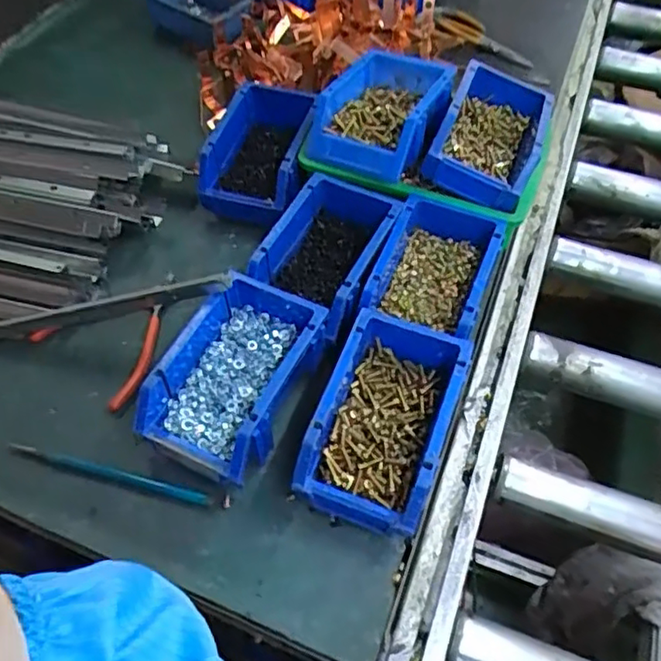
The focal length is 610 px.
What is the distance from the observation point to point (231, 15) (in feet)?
2.677

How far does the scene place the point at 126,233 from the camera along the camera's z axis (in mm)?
645

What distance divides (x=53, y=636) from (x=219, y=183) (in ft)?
1.706

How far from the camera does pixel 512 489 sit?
1.809 ft

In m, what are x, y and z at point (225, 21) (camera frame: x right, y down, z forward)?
(-0.142, -0.419, 0.822)

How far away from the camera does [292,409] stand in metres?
0.543

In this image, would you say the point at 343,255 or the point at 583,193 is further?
the point at 583,193

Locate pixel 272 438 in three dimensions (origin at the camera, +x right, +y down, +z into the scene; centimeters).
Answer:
(-5.1, 9.4, 53.0)

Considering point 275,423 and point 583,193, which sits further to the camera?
point 583,193

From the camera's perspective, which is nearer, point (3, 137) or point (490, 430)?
point (490, 430)

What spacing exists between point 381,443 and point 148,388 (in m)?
0.195

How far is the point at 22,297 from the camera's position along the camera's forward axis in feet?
1.960

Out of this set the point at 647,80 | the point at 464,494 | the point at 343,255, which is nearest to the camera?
the point at 464,494

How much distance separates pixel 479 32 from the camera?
0.895 m

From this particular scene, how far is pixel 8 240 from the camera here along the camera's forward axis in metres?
0.630

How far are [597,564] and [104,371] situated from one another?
65.9cm

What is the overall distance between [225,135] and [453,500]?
46.1 centimetres

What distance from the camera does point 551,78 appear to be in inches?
32.53

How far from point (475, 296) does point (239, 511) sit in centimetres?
27.2

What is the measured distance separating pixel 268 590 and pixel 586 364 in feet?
1.258

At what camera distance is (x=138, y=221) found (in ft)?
2.160

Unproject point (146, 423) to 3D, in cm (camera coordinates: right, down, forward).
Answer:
(-15.4, 7.8, 50.7)

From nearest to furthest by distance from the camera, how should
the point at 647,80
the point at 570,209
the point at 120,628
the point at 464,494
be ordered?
the point at 120,628
the point at 464,494
the point at 647,80
the point at 570,209
